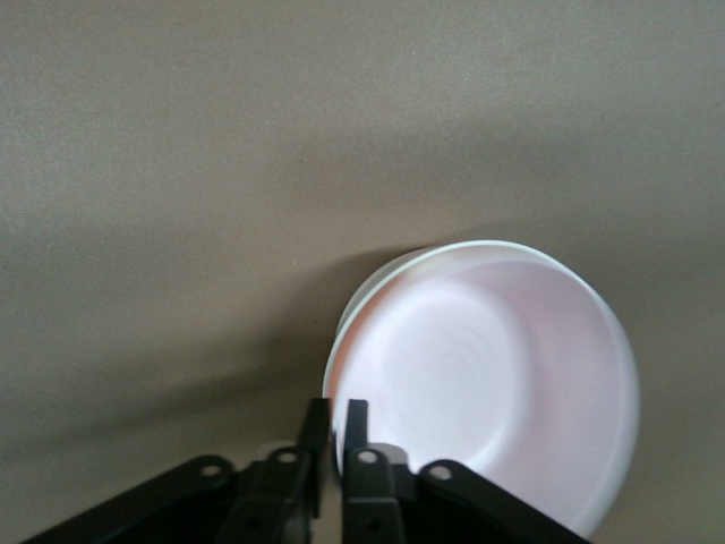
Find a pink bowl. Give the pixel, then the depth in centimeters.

(499, 385), 19.0 centimeters

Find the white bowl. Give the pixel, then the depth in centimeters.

(369, 297), 15.7 centimeters

